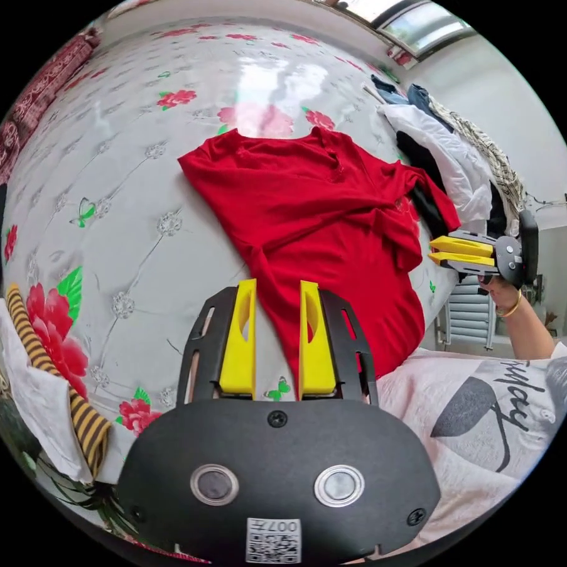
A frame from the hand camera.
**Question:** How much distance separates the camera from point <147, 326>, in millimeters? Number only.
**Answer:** 154

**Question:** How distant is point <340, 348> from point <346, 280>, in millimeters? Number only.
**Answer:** 178

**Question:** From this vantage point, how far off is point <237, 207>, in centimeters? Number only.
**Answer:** 19.0

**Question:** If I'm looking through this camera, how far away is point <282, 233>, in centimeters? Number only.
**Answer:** 20.5

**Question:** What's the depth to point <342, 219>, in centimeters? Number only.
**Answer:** 24.2

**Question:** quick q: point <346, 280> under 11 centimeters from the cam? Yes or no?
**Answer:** No

